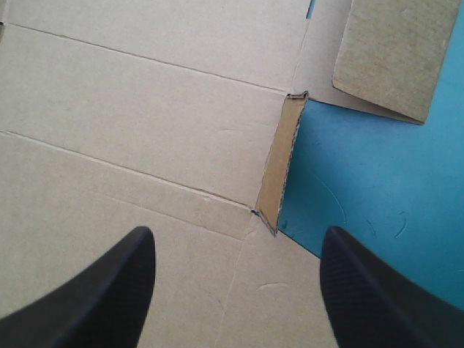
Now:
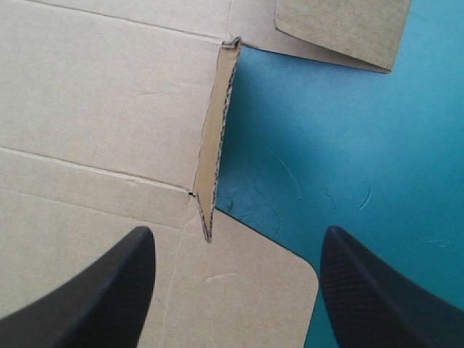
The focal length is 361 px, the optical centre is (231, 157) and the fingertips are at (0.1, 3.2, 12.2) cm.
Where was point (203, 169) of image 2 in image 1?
[267, 188]
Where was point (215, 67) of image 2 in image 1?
[280, 112]
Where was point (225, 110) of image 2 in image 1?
[294, 140]
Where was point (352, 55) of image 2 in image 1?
[391, 108]
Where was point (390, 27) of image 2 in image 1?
[423, 89]
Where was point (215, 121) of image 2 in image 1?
[282, 150]
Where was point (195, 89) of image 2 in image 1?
[263, 128]
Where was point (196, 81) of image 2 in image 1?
[264, 122]
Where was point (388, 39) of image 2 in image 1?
[421, 98]
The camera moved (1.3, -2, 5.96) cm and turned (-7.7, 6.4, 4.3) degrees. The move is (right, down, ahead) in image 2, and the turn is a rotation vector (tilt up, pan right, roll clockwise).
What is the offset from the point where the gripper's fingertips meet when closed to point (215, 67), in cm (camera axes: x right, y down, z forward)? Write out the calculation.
In image 1: (280, 112)
Lens distortion: small
With the camera's turn undone = (280, 112) rotated by (7.7, -6.4, -4.3) degrees = (235, 60)
Disparity in x = 235 - 215 = 20 px
Pixels from centre = 235 - 231 = 4 px
Depth = (focal length × move right - pixels from centre × move ahead) / disparity = (361 × 1.3 - 4 × 5.96) / 20 = (469.3 - 23.84) / 20 = 445.46 / 20 = 22.3 cm
Right of the camera = (x - centre x) × depth / focal length = (215 - 231) × 22.3 / 361 = -1.0 cm
Down from the camera = (y - centre y) × depth / focal length = (67 - 157) × 22.3 / 361 = -5.6 cm
Offset = (right, down, depth) - fingertips = (-1.0, -5.6, 22.3) - (0.1, 3.2, 12.2) = (-1.1, -8.8, 10.1) cm
Is that point where the fingertips would close? no
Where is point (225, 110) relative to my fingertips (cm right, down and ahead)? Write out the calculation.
In image 1: (294, 140)
Lens distortion: small
With the camera's turn undone = (294, 140) rotated by (7.7, -6.4, -4.3) degrees = (250, 88)
Disparity in x = 250 - 225 = 25 px
Pixels from centre = 250 - 231 = 19 px
Depth = (focal length × move right - pixels from centre × move ahead) / disparity = (361 × 1.3 - 19 × 5.96) / 25 = (469.3 - 113.24) / 25 = 356.06 / 25 = 14.2 cm
Right of the camera = (x - centre x) × depth / focal length = (225 - 231) × 14.2 / 361 = -0.2 cm
Down from the camera = (y - centre y) × depth / focal length = (110 - 157) × 14.2 / 361 = -1.8 cm
Offset = (right, down, depth) - fingertips = (-0.2, -1.8, 14.2) - (0.1, 3.2, 12.2) = (-0.3, -5.0, 2.0) cm
Is that point where the fingertips would close? no
